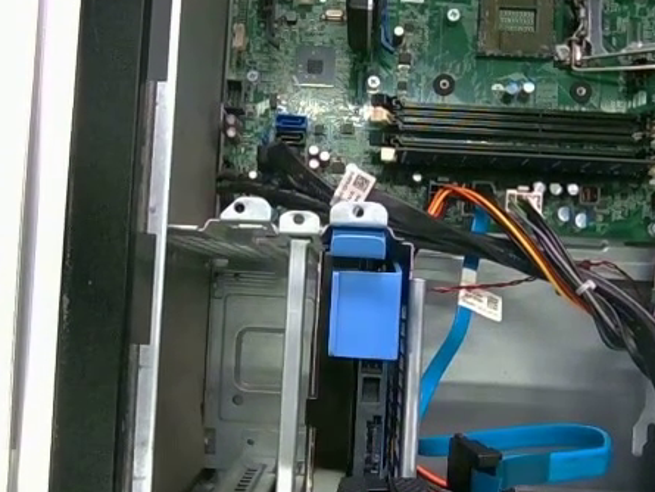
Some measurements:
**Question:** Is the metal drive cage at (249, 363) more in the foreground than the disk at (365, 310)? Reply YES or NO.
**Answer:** NO.

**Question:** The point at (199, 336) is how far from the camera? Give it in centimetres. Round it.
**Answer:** Estimated at 31 centimetres.

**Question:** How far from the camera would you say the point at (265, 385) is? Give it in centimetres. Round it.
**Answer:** That's 33 centimetres.

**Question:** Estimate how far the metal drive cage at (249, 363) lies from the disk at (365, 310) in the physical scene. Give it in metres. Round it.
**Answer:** Approximately 0.17 metres.

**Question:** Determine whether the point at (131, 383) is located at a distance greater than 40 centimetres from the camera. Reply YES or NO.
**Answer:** NO.

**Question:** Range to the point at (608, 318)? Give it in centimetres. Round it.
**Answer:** I'd estimate 25 centimetres.

